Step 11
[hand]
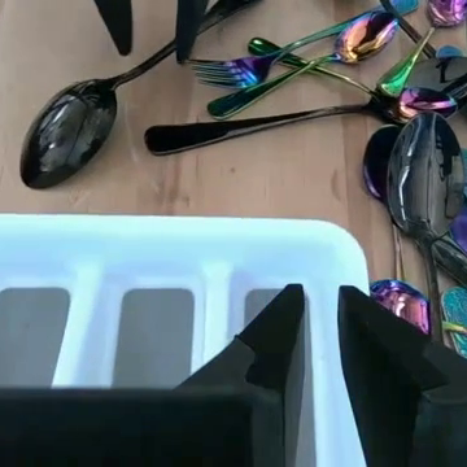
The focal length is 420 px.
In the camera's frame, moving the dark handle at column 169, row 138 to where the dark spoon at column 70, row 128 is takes 1.8in to the left, 0.0in up and 0.8in back.
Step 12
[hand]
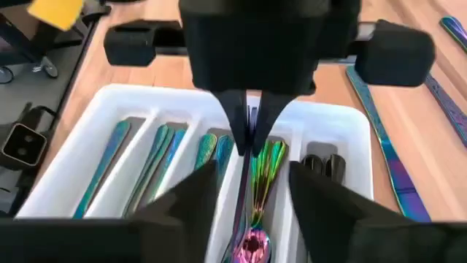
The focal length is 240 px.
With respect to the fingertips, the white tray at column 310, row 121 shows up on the right side of the frame.
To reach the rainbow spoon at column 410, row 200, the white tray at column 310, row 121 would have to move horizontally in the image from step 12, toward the right.
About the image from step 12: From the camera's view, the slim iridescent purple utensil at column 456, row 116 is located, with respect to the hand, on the right.
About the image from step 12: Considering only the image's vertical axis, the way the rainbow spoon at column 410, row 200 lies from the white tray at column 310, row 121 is down.
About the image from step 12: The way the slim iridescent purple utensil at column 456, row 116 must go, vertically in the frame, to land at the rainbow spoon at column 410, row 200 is down.
